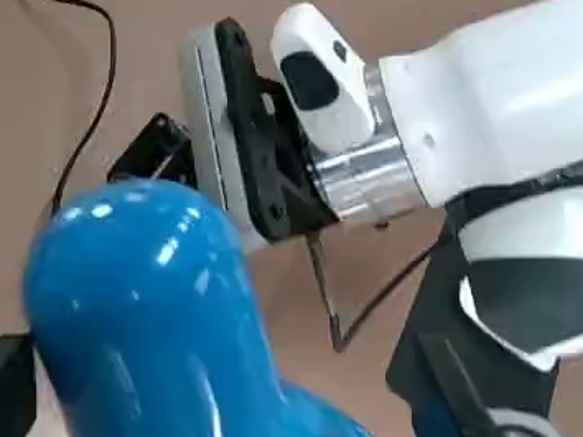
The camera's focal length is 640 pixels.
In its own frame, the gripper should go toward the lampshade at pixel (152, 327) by 1 cm to the left and 2 cm up.
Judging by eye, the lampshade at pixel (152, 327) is 12 cm from the camera.
